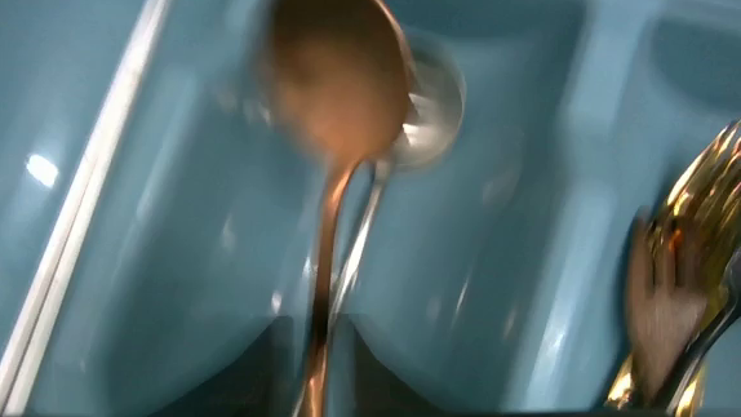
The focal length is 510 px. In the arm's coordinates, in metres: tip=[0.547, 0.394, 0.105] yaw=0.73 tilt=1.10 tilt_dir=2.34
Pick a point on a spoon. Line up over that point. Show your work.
Spoon: at (334, 63)
Where the gripper would land: (329, 339)
Gap right in the image ~ 0.011 m
Gap up in the image ~ 0.066 m
Image right, in the arm's axes = (cos(yaw), sin(yaw)) = (cos(0.73), sin(0.73)) = (0.745, 0.667)
Image up, in the arm's axes = (-sin(yaw), cos(yaw)) = (-0.667, 0.745)
Move = gap right * image right + gap up * image up = 0.011 * (0.745, 0.667) + 0.066 * (-0.667, 0.745) = (-0.036, 0.057) m
Target = tip + move = (0.547, 0.394) + (-0.036, 0.057) = (0.511, 0.451) m
Distance to move = sqrt((-0.036)**2 + 0.057**2) = 0.067 m
Lined up before the move (within 0.02 m)? 0.067 >= 0.02, so no
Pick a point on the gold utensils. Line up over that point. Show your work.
Gold utensils: at (711, 198)
Where the gripper would land: (329, 339)
Gap right in the image ~ 0.142 m
Gap up in the image ~ 0.048 m
Image right, in the arm's axes = (cos(yaw), sin(yaw)) = (cos(0.73), sin(0.73)) = (0.745, 0.667)
Image up, in the arm's axes = (-sin(yaw), cos(yaw)) = (-0.667, 0.745)
Move = gap right * image right + gap up * image up = 0.142 * (0.745, 0.667) + 0.048 * (-0.667, 0.745) = (0.074, 0.130) m
Target = tip + move = (0.547, 0.394) + (0.074, 0.130) = (0.621, 0.524) m
Distance to move = sqrt(0.074**2 + 0.130**2) = 0.150 m
Lined up before the move (within 0.02 m)? 0.150 >= 0.02, so no
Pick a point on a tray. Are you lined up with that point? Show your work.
Tray: at (599, 141)
Where the gripper would land: (329, 339)
Gap right in the image ~ 0.088 m
Gap up in the image ~ 0.054 m
Image right, in the arm's axes = (cos(yaw), sin(yaw)) = (cos(0.73), sin(0.73)) = (0.745, 0.667)
Image up, in the arm's axes = (-sin(yaw), cos(yaw)) = (-0.667, 0.745)
Move = gap right * image right + gap up * image up = 0.088 * (0.745, 0.667) + 0.054 * (-0.667, 0.745) = (0.030, 0.099) m
Target = tip + move = (0.547, 0.394) + (0.030, 0.099) = (0.577, 0.493) m
Distance to move = sqrt(0.030**2 + 0.099**2) = 0.103 m
Lined up (within 0.02 m)? 0.103 >= 0.02, so no
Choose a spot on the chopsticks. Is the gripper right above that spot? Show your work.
Chopsticks: at (83, 218)
Where the gripper would land: (329, 339)
Gap right in the image ~ -0.106 m
Gap up in the image ~ 0.053 m
Image right, in the arm's axes = (cos(yaw), sin(yaw)) = (cos(0.73), sin(0.73)) = (0.745, 0.667)
Image up, in the arm's axes = (-sin(yaw), cos(yaw)) = (-0.667, 0.745)
Move = gap right * image right + gap up * image up = -0.106 * (0.745, 0.667) + 0.053 * (-0.667, 0.745) = (-0.114, -0.031) m
Target = tip + move = (0.547, 0.394) + (-0.114, -0.031) = (0.433, 0.363) m
Distance to move = sqrt((-0.114)**2 + (-0.031)**2) = 0.118 m
Lined up (within 0.02 m)? 0.118 >= 0.02, so no
